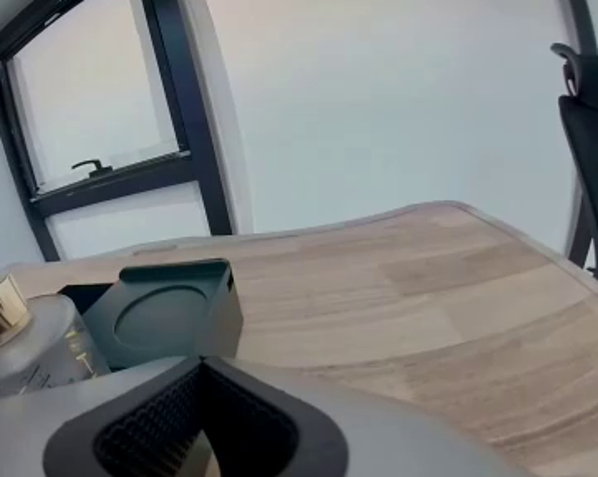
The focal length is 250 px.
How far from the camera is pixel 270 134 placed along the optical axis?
30.18 inches

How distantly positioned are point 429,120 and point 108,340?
984 millimetres

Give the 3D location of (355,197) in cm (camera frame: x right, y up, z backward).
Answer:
(19.1, 13.3, -87.2)

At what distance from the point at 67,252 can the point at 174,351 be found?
1.17 m

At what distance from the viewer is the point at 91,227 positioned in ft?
2.56

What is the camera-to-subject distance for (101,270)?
405mm

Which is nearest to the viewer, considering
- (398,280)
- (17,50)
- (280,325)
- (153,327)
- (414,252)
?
(153,327)

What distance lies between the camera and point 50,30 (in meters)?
0.46

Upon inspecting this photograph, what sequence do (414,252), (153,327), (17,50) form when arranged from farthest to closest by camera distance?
1. (17,50)
2. (414,252)
3. (153,327)

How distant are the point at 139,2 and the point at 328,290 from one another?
3.280ft

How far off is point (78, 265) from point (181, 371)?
1.911 feet

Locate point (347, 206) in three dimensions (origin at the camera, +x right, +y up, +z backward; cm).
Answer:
(16.4, 10.7, -88.2)

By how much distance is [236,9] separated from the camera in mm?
600

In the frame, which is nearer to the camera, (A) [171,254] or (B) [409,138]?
(A) [171,254]

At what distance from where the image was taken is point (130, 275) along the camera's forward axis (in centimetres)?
22.7

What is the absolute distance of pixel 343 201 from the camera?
2.866ft

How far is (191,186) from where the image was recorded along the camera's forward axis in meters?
0.77

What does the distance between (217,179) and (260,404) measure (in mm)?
718

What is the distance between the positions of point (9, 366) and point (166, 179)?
0.80 meters

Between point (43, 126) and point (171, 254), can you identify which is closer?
point (171, 254)

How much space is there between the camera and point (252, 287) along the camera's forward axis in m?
0.33

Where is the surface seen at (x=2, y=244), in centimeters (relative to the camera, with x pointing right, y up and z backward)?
(-112.8, -3.3, -53.0)

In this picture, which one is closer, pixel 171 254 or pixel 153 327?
pixel 153 327
